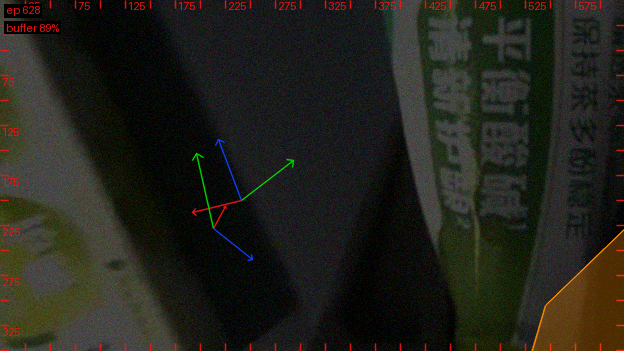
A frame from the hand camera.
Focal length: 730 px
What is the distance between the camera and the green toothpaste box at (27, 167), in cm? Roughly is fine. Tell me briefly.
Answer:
15 cm from the camera.
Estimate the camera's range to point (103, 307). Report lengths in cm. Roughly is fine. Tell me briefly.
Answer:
15 cm, roughly.
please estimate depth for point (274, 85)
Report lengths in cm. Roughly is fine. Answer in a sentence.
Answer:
I'd say 21 cm.
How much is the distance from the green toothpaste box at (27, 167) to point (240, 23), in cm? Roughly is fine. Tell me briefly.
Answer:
Around 8 cm.
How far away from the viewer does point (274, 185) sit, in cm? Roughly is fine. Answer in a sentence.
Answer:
Its depth is about 20 cm.
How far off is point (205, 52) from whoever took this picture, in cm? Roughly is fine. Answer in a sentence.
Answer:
It's about 21 cm away.
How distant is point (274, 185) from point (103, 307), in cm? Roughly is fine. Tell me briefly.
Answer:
Best guess: 7 cm.
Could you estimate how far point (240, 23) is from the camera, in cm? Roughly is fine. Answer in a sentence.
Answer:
It's about 21 cm away.
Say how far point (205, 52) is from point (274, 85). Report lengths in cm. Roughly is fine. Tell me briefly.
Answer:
Just about 2 cm.
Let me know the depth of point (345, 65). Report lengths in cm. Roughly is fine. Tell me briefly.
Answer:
21 cm.
